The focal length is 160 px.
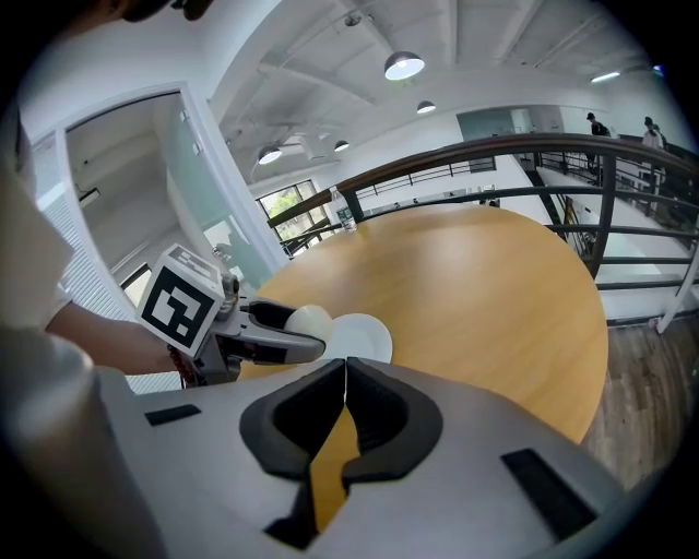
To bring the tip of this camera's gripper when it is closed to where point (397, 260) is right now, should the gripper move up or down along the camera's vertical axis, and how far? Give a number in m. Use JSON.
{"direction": "up", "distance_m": 0.090}

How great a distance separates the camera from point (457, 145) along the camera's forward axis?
47.5cm

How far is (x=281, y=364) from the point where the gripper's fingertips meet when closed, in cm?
9.6

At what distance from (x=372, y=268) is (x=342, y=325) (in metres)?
0.188

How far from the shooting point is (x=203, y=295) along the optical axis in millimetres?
104

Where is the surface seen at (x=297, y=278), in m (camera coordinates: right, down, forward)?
(-0.182, 0.014, 0.571)

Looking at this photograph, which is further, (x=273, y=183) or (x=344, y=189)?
(x=273, y=183)

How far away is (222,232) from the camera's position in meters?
1.221

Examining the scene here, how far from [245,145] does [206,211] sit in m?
3.320

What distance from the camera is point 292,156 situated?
3.921 meters

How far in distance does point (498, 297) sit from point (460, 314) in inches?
2.82

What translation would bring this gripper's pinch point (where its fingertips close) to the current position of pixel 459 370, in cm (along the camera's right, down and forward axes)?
(13.8, 6.1, 5.1)

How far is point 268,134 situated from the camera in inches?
124.05

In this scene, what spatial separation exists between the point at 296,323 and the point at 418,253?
1.068ft

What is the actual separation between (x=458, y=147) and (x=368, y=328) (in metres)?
0.734

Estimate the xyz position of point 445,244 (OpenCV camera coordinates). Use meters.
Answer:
(0.242, -0.078, 0.376)

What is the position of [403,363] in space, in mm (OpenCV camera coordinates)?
(73, 117, 198)

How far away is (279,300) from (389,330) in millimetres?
375

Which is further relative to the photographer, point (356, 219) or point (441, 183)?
point (441, 183)

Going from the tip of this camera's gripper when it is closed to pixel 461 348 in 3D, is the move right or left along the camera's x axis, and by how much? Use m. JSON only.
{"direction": "right", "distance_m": 0.151}

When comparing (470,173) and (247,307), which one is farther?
(470,173)

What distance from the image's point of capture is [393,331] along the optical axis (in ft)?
0.807

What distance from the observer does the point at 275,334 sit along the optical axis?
0.513 feet

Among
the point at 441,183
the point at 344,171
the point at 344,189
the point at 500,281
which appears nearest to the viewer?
the point at 500,281

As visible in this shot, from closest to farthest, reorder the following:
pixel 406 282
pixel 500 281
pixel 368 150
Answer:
pixel 500 281
pixel 406 282
pixel 368 150

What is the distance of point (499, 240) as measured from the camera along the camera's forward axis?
295 millimetres

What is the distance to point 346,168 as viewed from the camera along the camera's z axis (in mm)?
5831
